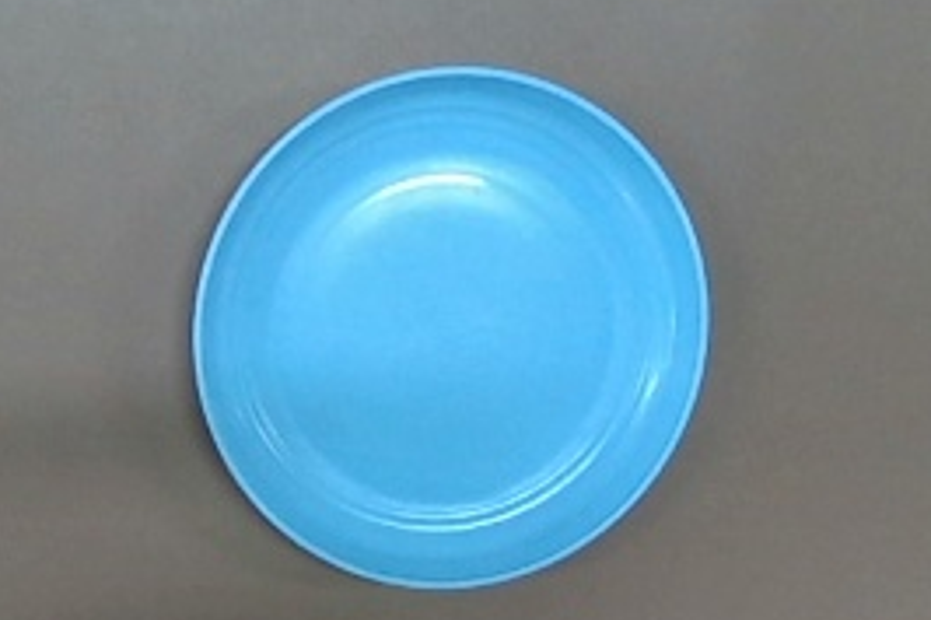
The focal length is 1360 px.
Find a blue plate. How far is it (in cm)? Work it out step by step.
Position in the image: (453, 281)
Endpoints: (217, 444), (684, 211)
Size in pixels = sqrt((684 - 217)^2 + (444 - 211)^2) = 522 px
Physical size: about 19.7 cm
Distance from the camera = focal length * physical size / size in pixels = 1360 * 19.7 / 522 = 51.3 cm
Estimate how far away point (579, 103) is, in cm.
49.5
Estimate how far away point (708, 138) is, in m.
0.531
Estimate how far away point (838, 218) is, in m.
0.547
